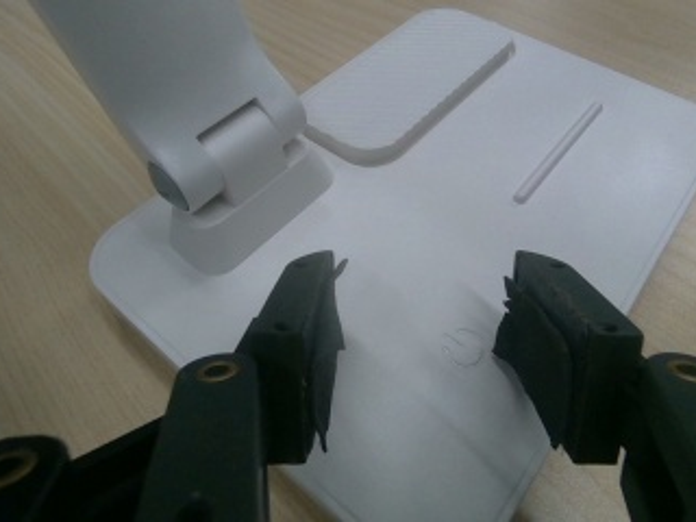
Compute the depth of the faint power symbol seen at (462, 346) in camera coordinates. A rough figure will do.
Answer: 0.11 m
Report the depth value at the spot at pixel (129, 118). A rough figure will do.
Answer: 0.10 m
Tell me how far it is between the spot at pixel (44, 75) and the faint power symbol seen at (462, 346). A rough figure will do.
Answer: 0.22 m
